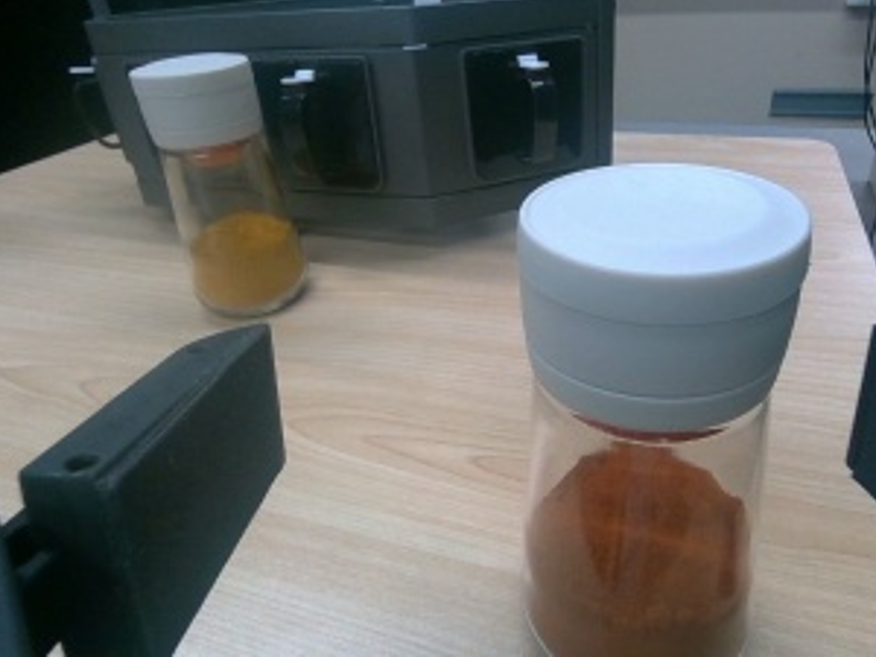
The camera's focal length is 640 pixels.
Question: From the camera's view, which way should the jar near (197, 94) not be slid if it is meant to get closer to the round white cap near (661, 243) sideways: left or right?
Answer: left

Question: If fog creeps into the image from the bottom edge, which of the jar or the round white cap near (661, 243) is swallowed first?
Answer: the round white cap

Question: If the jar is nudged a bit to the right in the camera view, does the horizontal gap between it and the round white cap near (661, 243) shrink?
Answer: yes

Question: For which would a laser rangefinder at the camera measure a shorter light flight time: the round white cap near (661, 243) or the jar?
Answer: the round white cap

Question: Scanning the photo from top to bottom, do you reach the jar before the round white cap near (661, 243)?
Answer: yes

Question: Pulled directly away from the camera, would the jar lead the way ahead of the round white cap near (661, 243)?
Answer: yes

